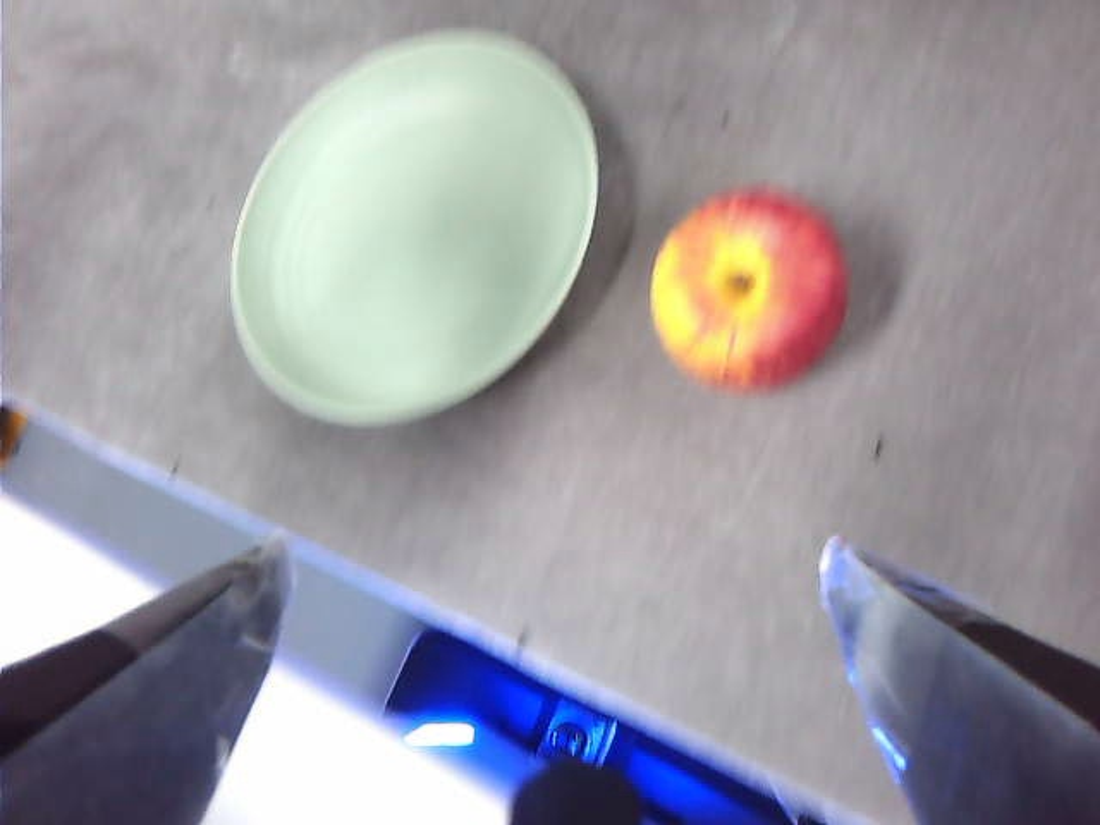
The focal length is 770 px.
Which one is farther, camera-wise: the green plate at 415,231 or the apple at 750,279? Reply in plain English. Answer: The green plate is farther.
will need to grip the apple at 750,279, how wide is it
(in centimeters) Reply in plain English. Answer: About 6.7 cm across.
